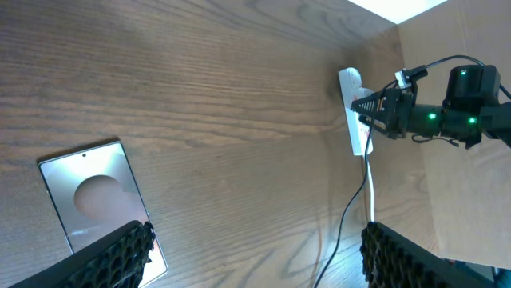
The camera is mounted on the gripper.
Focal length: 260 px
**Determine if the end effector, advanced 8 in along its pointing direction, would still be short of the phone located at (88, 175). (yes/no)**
no

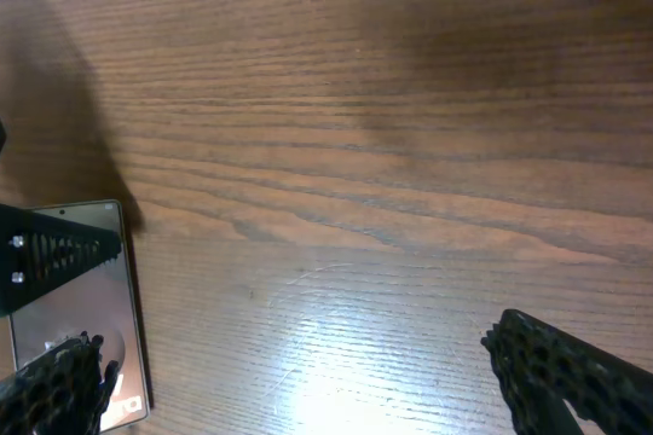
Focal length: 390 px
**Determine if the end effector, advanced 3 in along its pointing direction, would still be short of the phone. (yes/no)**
yes

